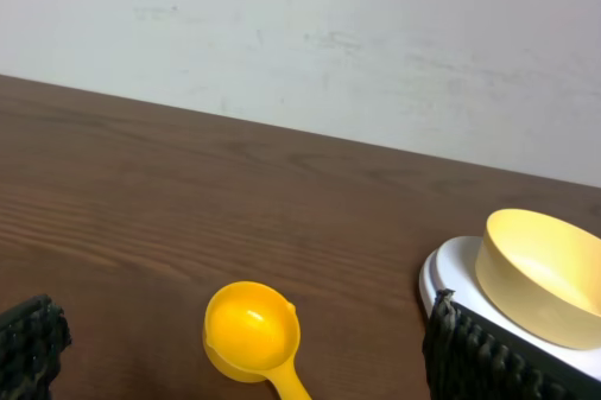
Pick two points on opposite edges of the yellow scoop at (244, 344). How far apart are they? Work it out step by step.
True size ≈ 6.3 cm
Opposite edges: (206, 350), (300, 336)
Apparent size = √((300 − 206)² + (350 − 336)²) = 95 px
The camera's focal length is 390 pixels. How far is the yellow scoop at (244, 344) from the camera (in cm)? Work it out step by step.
Distance from the camera = focal length × true size / apparent size = 390 × 6.3 / 95 = 25.9 cm
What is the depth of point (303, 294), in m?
0.32
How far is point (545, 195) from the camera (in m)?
0.57
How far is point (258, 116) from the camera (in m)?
0.61
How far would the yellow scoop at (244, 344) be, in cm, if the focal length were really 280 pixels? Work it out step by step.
Distance from the camera = focal length × true size / apparent size = 280 × 6.3 / 95 = 18.6 cm
